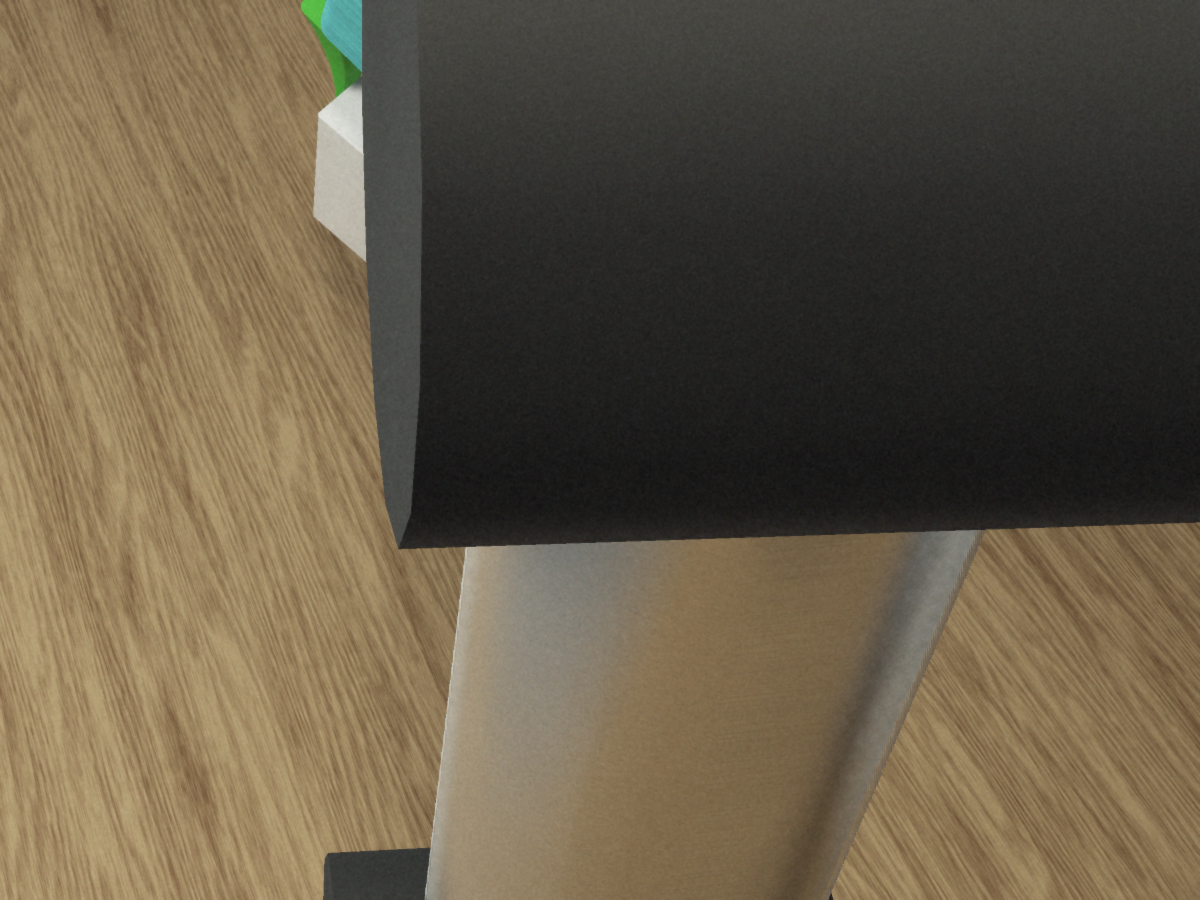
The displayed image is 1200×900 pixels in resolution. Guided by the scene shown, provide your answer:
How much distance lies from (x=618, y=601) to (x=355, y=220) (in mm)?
688

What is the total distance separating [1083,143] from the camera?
0.902 ft

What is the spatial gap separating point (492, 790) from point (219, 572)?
54.8 cm

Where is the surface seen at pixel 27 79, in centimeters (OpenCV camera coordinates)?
(-28.9, -18.7, 123.8)

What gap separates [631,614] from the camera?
35.2 cm

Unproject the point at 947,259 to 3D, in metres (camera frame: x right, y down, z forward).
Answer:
(0.039, -0.022, 0.277)

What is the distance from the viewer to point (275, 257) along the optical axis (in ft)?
3.701

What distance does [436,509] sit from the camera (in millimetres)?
292

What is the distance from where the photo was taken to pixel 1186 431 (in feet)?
0.975

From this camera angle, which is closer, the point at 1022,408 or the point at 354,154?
the point at 1022,408

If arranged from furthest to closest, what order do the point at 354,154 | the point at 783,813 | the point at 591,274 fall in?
the point at 354,154
the point at 783,813
the point at 591,274

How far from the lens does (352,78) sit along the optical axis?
974mm

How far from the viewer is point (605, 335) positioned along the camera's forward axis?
0.900 feet

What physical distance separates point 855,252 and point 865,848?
24.16 inches

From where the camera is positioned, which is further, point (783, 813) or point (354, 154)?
point (354, 154)

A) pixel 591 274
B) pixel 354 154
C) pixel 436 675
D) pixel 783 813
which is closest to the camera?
pixel 591 274

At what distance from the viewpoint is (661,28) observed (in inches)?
10.53

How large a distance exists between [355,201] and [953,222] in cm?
74.9

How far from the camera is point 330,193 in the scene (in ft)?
3.344

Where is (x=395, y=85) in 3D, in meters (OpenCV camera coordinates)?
(-0.025, -0.044, 0.298)

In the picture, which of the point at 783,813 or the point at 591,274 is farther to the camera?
the point at 783,813

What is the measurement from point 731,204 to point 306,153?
95.3 cm

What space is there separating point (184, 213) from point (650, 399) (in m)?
0.900
